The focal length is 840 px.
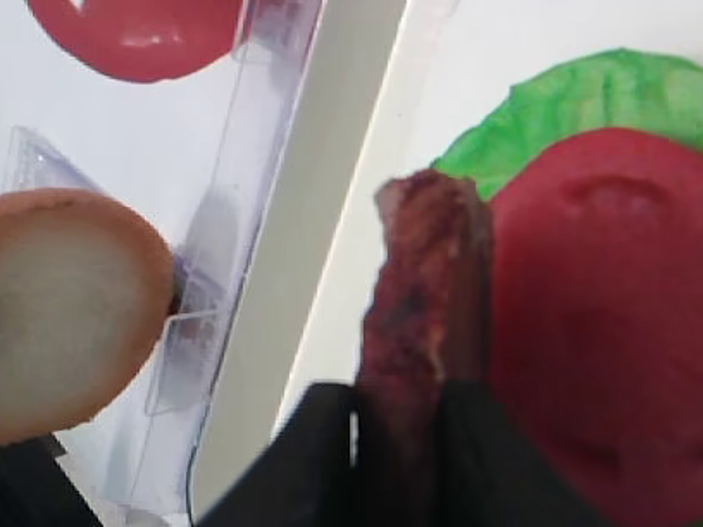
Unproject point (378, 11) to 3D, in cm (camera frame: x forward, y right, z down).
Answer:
(24.4, 0.8, -7.3)

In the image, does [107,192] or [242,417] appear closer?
[242,417]

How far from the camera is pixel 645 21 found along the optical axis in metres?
0.19

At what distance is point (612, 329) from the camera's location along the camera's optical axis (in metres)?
0.17

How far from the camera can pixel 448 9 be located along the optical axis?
23.5 centimetres

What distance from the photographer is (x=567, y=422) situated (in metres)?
0.17

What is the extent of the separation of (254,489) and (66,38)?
7.48 inches

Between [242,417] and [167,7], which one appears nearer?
[167,7]

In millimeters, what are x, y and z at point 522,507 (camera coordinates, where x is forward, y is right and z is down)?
(83, 17, 24)

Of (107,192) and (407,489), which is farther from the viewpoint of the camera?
(107,192)

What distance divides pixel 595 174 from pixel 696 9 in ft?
0.16

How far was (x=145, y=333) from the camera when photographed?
32.6cm

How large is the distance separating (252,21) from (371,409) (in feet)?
0.59

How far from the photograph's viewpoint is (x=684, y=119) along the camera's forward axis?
0.16 m

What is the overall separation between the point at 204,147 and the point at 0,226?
0.08 metres

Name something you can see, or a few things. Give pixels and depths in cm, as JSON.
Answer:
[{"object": "smooth red tomato slice", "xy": [650, 319], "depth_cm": 16.1}]

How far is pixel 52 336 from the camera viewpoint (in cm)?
29.9

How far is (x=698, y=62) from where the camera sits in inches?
7.27
